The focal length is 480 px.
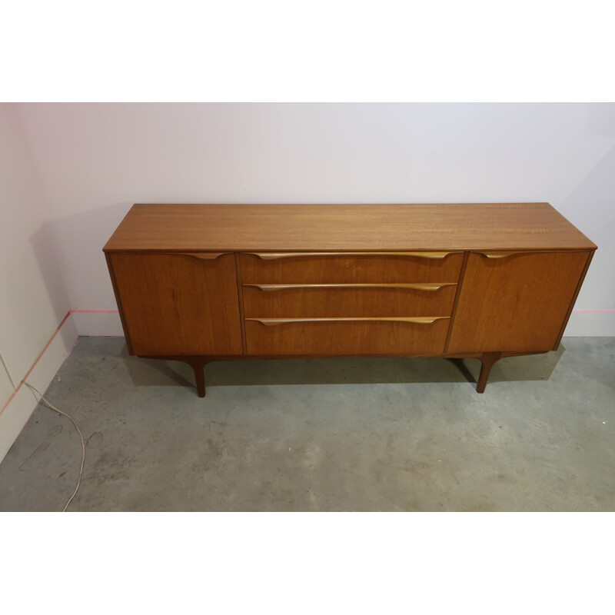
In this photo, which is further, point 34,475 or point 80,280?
point 80,280

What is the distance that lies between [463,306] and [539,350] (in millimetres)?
488

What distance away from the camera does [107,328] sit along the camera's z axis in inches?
108

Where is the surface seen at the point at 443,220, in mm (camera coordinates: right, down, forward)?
(611, -393, 2174)

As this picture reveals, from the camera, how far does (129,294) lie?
2.02 m

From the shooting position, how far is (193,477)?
2.01 m

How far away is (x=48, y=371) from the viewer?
7.95 ft

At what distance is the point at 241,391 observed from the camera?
95.3 inches

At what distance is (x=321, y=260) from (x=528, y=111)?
45.7 inches

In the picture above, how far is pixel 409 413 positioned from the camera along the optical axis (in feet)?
7.58

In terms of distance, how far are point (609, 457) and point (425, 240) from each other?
1.24 m

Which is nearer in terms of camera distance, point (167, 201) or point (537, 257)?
point (537, 257)

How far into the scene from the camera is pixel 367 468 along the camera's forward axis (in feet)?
6.73

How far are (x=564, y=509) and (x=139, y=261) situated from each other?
195 cm

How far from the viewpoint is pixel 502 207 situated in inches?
91.0

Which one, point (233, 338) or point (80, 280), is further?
point (80, 280)

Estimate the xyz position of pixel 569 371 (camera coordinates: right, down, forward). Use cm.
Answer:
(138, 34, 255)

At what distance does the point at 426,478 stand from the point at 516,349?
75 centimetres

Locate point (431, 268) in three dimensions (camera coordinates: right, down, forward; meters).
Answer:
(0.51, -0.16, 2.00)

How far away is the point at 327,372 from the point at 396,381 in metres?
0.36

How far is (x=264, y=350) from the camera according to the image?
221 cm
